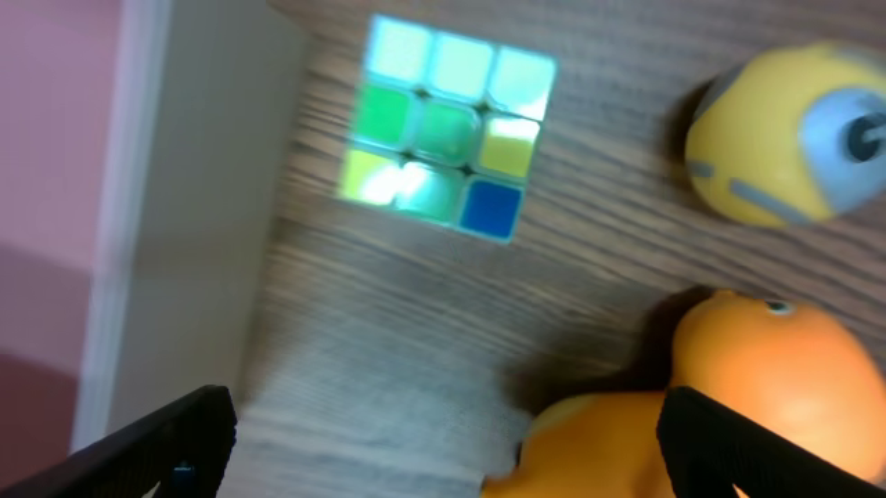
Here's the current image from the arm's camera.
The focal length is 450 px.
[request] If the gripper wants to steer clear of the yellow ball toy at (785, 143), which way should it move laterally?
[reply] Left
[request] which way does the orange toy at (770, 357) move in the image to get to the yellow ball toy at (785, 143), up or down?
[reply] Up
[request] Which direction should the gripper move sideways to line up with the orange toy at (770, 357)?
[reply] Right
[request] Is a 20 millimeters forward movement of the gripper going to undershoot the yellow ball toy at (785, 143) with the fingertips?
[reply] Yes
[request] Can you tell me whether moving the gripper 70 millimeters forward would leave its fingertips short of the orange toy at (770, 357)?
[reply] No
